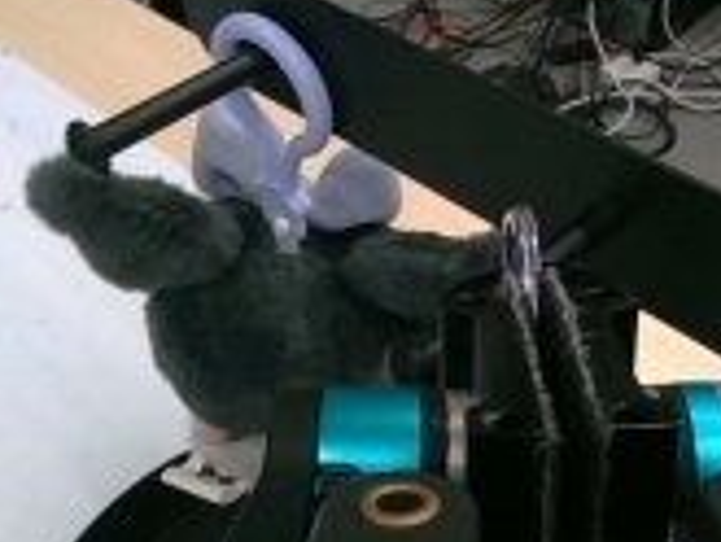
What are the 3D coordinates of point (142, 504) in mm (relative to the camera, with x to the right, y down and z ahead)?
(-64, 70, 285)

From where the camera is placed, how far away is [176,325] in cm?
20.8

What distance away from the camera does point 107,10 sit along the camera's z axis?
0.543 meters

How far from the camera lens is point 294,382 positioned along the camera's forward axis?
0.667 ft

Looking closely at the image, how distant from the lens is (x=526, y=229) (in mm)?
123

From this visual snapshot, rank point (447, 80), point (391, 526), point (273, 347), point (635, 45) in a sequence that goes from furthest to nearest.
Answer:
point (635, 45), point (273, 347), point (447, 80), point (391, 526)

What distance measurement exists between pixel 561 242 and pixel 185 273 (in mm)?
92

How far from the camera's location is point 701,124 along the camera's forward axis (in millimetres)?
1438

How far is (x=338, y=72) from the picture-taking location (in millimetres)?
157

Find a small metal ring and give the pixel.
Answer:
(517, 260)

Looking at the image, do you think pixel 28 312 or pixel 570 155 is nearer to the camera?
pixel 570 155

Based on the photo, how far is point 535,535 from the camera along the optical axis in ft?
0.262

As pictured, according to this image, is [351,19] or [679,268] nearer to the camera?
[679,268]

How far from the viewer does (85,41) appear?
0.523 meters

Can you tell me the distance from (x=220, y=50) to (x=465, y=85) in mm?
51

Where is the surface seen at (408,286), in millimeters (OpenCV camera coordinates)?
(10, 3, 192)

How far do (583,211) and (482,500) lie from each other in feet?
0.205

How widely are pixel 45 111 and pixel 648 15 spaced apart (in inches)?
49.51
